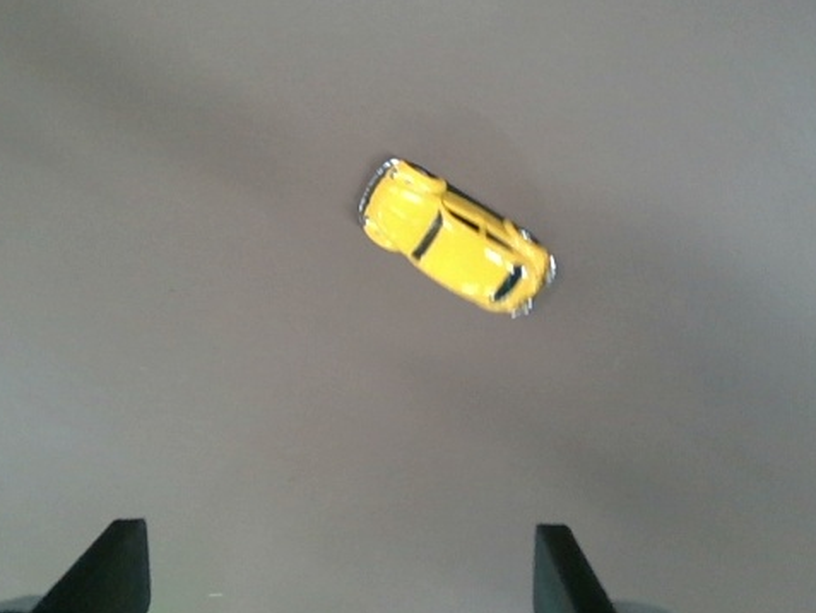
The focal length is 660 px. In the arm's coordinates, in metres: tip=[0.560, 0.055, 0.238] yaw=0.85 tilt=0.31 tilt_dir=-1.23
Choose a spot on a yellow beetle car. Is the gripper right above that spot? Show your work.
Yellow beetle car: at (473, 250)
Where the gripper would land: (426, 265)
Gap right in the image ≈ 0.025 m
Gap up in the image ≈ 0.010 m
Image right, in the arm's axes = (cos(yaw), sin(yaw)) = (cos(0.85), sin(0.85)) = (0.660, 0.751)
Image up, in the arm's axes = (-sin(yaw), cos(yaw)) = (-0.751, 0.660)
Move = gap right × image right + gap up × image up = 0.025 × (0.660, 0.751) + 0.010 × (-0.751, 0.660) = (0.009, 0.025) m
New position = tip + move = (0.560, 0.055) + (0.009, 0.025) = (0.569, 0.080) m
Length of the move = √(0.009² + 0.025²) = 0.027 m
Lined up (within 0.02 m)? 0.027 ≥ 0.02, so no
